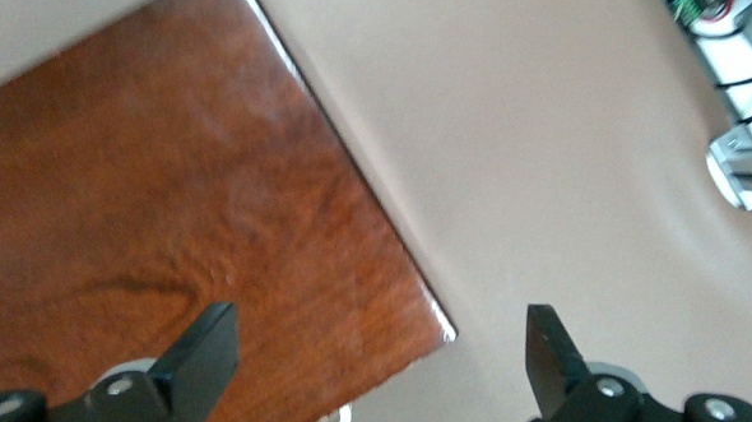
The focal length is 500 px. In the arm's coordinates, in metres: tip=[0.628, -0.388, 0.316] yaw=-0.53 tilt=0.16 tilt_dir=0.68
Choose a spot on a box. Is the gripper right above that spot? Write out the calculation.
Box: at (193, 214)
Going straight down, the gripper lands at: (382, 266)
Gap right in the picture: about -0.106 m
Gap up in the picture: about 0.031 m
Picture right, in the arm's axes = (cos(yaw), sin(yaw)) = (cos(-0.53), sin(-0.53)) = (0.863, -0.506)
Picture up, in the arm's axes = (-sin(yaw), cos(yaw)) = (0.506, 0.863)
Move = gap right * picture right + gap up * picture up = -0.106 * (0.863, -0.506) + 0.031 * (0.506, 0.863) = (-0.076, 0.080) m
Goal = tip + move = (0.628, -0.388) + (-0.076, 0.080) = (0.552, -0.308) m
Length of the move = sqrt((-0.076)^2 + 0.080^2) = 0.110 m
Lined up (within 0.02 m)? 0.110 >= 0.02, so no
